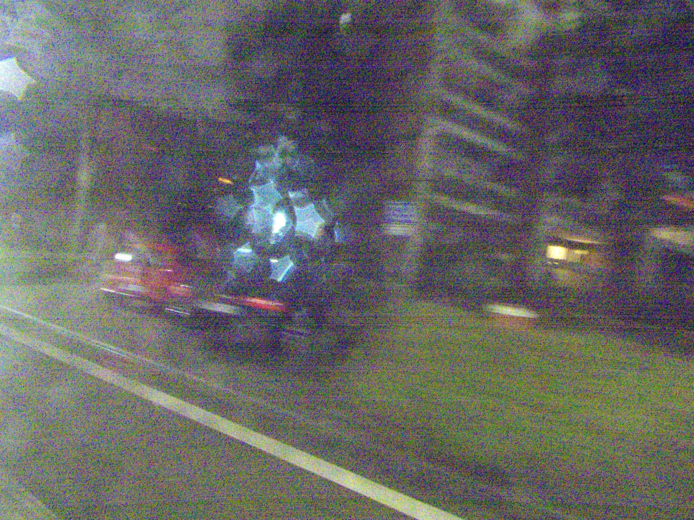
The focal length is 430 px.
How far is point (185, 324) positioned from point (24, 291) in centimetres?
752

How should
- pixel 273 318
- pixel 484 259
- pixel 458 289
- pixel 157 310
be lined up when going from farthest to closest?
pixel 458 289
pixel 484 259
pixel 157 310
pixel 273 318

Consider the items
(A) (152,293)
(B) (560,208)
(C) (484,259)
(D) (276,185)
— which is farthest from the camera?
(B) (560,208)

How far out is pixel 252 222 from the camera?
15403 mm

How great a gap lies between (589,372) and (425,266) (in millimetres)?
10399

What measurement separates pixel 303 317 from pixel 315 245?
1730cm

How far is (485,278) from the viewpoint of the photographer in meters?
13.7

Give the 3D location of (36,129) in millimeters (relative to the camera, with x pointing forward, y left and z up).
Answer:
(21596, 15264, 6157)

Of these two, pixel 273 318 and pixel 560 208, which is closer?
pixel 273 318

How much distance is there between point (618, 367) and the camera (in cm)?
485

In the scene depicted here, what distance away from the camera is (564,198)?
18.0 metres

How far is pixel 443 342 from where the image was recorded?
4.87 metres

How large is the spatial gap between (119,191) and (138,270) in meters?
39.5

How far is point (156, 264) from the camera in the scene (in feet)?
30.3

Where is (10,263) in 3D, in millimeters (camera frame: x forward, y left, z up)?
(11685, 9017, -92)

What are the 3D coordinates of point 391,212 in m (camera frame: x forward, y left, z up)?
(8.87, -0.93, 0.93)

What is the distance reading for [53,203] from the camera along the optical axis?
1415 inches

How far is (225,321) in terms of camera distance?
20.1 ft

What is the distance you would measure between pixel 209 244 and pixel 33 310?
30.4ft

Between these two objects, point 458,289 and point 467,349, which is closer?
point 467,349

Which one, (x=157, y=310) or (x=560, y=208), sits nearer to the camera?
(x=157, y=310)

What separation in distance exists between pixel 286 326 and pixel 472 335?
257 cm

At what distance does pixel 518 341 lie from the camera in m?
5.48
